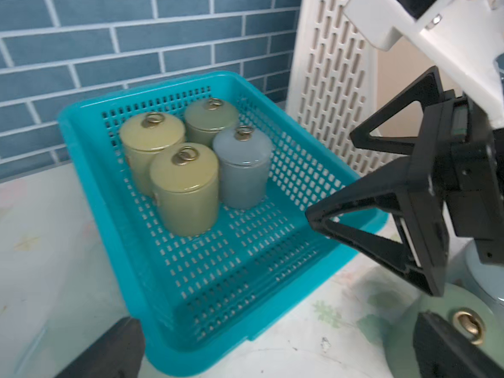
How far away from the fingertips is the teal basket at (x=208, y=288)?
26.9 centimetres.
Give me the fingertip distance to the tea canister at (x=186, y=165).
26.3 centimetres.
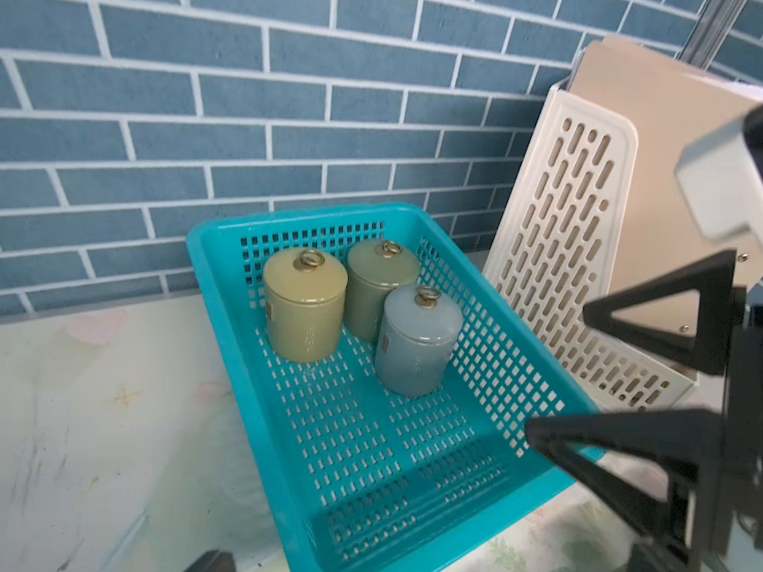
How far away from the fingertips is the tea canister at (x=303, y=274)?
33.7 centimetres.
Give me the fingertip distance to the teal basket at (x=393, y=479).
29.9 centimetres.
